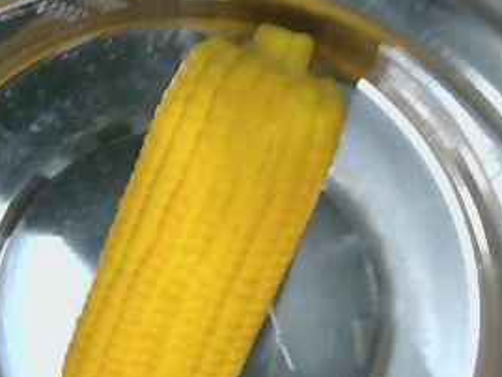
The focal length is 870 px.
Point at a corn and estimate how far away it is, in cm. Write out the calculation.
Pixel: (239, 144)
Edges: (103, 256), (263, 319)
Apparent size = sqrt((263 - 103)^2 + (319 - 256)^2) = 172 px
Actual size ≈ 4.6 cm
Depth = focal length * actual size / apparent size = 870 * 4.6 / 172 = 23.3 cm
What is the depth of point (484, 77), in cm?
19.2
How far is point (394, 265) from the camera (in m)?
0.279
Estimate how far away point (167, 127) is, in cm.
22.2
